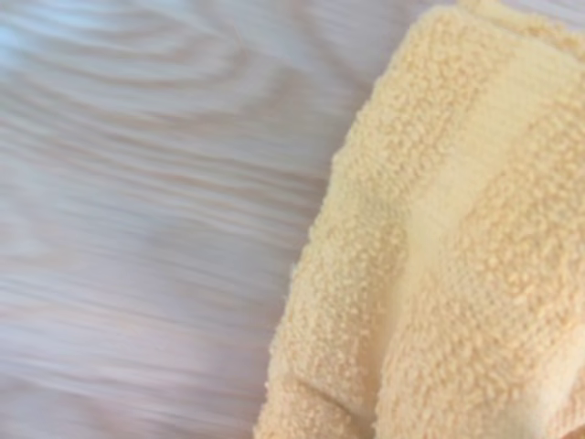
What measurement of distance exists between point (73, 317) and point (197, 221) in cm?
4.0

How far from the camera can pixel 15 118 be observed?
143mm

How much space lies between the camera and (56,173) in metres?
0.14

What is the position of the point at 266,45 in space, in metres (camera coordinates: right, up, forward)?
(-0.010, 0.050, 0.155)

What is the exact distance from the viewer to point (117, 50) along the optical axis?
14.8 centimetres

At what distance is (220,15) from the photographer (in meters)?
0.15

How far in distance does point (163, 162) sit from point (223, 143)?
0.057ft

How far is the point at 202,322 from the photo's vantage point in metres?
0.15

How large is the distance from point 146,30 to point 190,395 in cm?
10.0

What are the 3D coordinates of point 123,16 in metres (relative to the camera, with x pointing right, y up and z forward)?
(-0.047, 0.055, 0.149)

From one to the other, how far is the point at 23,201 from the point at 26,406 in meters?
0.05

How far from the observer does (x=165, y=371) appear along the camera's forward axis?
0.486ft

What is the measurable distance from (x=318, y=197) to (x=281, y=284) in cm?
2.7

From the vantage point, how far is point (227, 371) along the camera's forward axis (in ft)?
0.50

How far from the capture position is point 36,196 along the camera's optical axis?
0.14m

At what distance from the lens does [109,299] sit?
146 millimetres

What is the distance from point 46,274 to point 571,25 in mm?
170

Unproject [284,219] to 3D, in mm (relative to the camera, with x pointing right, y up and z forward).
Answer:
(-4, 1, 155)
